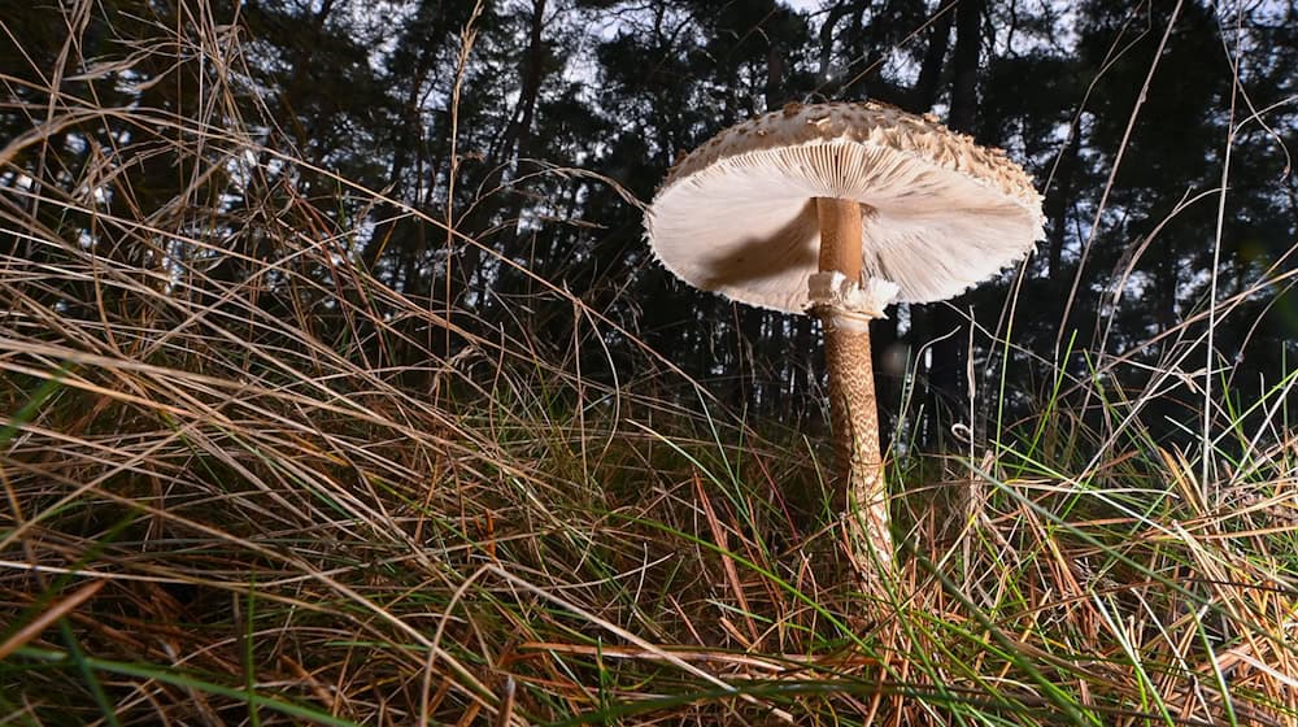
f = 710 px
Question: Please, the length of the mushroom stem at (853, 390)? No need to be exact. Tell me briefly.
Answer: I'd guess 7 inches.

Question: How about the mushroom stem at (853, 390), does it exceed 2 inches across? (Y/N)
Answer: N.

